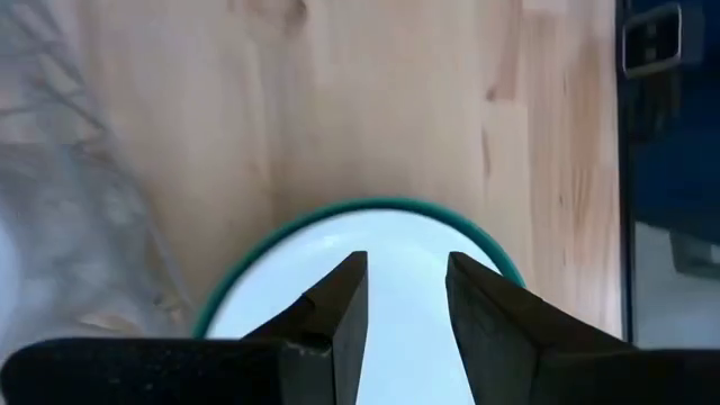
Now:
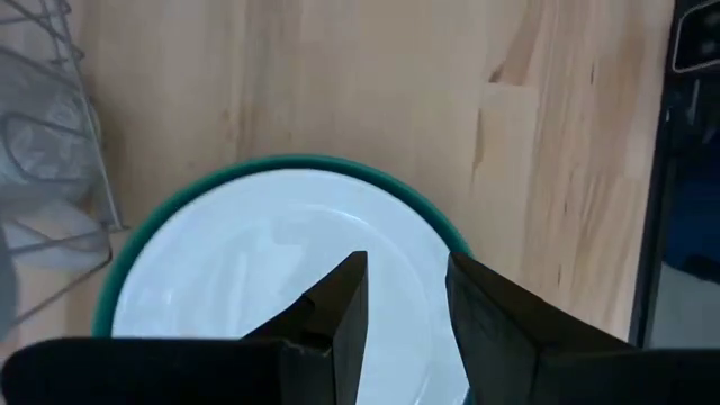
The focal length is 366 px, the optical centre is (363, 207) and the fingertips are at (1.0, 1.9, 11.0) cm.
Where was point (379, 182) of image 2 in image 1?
[418, 209]
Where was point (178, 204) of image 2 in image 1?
[241, 267]
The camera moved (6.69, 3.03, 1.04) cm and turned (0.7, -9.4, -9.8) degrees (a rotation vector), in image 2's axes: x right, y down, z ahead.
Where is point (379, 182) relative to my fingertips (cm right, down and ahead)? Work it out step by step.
Same point in image 1: (418, 209)
Lens distortion: small
With the camera's turn undone = (418, 209) rotated by (-0.7, 9.4, 9.8) degrees = (480, 229)
Parallax in x = 480 − 379 = 101 px
Pixels from centre = 480 − 363 = 117 px
Depth = (focal length × move right − pixels from centre × move ahead) ÷ parallax = (366 × 6.69 − 117 × 1.04) ÷ 101 = (2448.54 − 121.68) ÷ 101 = 2326.86 ÷ 101 = 23.0 cm
Right of the camera = (x − centre x) × depth ÷ focal length = (379 − 363) × 23.0 ÷ 366 = 1.0 cm
Down from the camera = (y − centre y) × depth ÷ focal length = (182 − 207) × 23.0 ÷ 366 = -1.6 cm
Offset = (right, down, depth) − fingertips = (1.0, -1.6, 23.0) − (1.0, 1.9, 11.0) = (0.0, -3.5, 12.0) cm
Between the fingers? no
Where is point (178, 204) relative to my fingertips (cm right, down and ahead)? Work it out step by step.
Same point in image 1: (241, 267)
Lens distortion: small
With the camera's turn undone = (241, 267) rotated by (-0.7, 9.4, 9.8) degrees = (296, 253)
Parallax in x = 296 − 178 = 118 px
Pixels from centre = 296 − 363 = -67 px
Depth = (focal length × move right − pixels from centre × move ahead) ÷ parallax = (366 × 6.69 − (-67) × 1.04) ÷ 118 = (2448.54 − (-69.68)) ÷ 118 = 2518.22 ÷ 118 = 21.3 cm
Right of the camera = (x − centre x) × depth ÷ focal length = (178 − 363) × 21.3 ÷ 366 = -10.8 cm
Down from the camera = (y − centre y) × depth ÷ focal length = (204 − 207) × 21.3 ÷ 366 = -0.2 cm
Offset = (right, down, depth) − fingertips = (-10.8, -0.2, 21.3) − (1.0, 1.9, 11.0) = (-11.8, -2.1, 10.3) cm
Between the fingers? no
